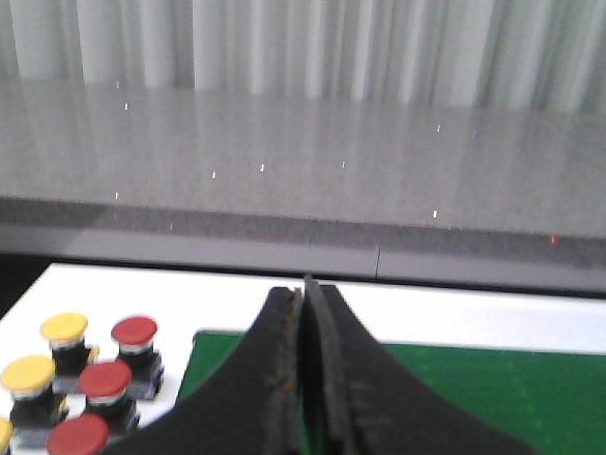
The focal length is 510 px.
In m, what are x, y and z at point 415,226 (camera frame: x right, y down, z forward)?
(0.133, -0.001, 0.602)

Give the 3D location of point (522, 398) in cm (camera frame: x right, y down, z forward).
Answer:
(17.1, 13.3, 40.8)

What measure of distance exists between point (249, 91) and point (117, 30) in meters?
0.32

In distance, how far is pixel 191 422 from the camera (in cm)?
6.6

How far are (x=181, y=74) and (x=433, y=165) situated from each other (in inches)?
26.36

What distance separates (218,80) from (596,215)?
82.6cm

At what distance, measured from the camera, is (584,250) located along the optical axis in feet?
2.00

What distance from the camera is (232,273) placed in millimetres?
662

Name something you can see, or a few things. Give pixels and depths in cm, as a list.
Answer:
- green belt [507, 401]: 40.4 cm

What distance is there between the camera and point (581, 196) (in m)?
0.71

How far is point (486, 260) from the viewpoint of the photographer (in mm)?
630

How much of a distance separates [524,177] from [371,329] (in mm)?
368

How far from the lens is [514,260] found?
0.62m

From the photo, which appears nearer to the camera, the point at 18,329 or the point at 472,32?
the point at 18,329

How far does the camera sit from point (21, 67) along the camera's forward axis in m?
1.13

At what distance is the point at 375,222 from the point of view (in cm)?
60.3

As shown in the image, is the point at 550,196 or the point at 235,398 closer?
the point at 235,398
